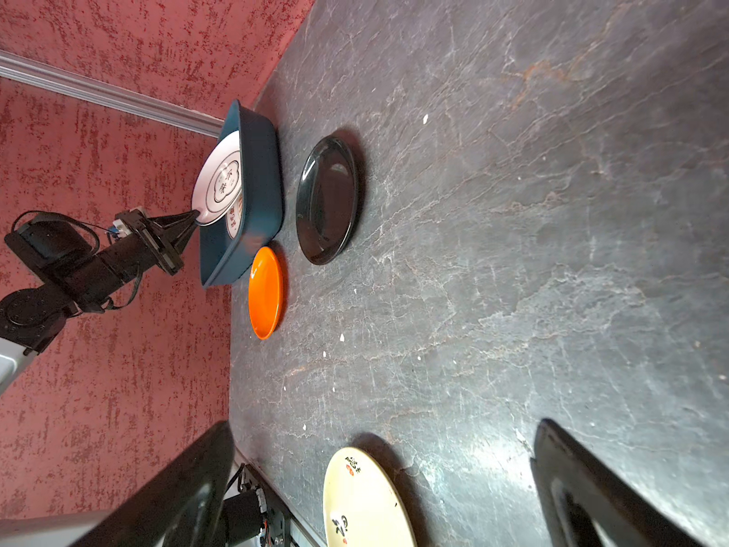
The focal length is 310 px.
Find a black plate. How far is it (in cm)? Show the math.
Pixel: (327, 196)
Endpoints: (327, 136), (327, 262)
Span in the image = 262 - 136 = 126 px
Real span ≈ 14.6 cm
Depth = focal length · real span / span in the image = 310 · 14.6 / 126 = 35.9 cm
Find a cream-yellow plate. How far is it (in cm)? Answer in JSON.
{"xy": [363, 509], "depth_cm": 31.9}
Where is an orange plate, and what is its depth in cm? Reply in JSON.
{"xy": [266, 278], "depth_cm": 55.1}
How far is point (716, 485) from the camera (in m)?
0.13
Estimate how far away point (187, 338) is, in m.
0.74
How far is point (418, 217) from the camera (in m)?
0.28
